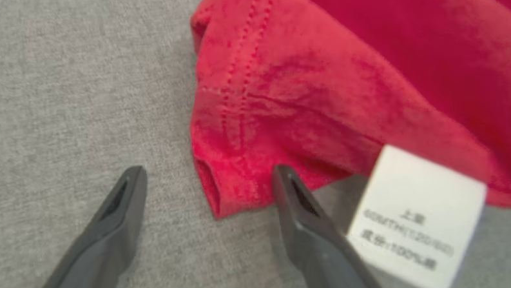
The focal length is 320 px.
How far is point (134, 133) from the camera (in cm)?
11.2
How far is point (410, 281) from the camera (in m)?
0.075
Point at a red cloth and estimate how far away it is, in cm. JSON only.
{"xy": [415, 28], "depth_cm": 8.3}
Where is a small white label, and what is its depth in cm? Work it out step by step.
Location: (421, 203)
Endpoints: (393, 274), (438, 164)
Apparent size = √((438 − 393)² + (274 − 164)²) = 119 px
Real size ≈ 3.0 cm
Distance from the camera = focal length × real size ÷ apparent size = 320 × 3.0 ÷ 119 = 8.1 cm
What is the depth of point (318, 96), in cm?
9.2
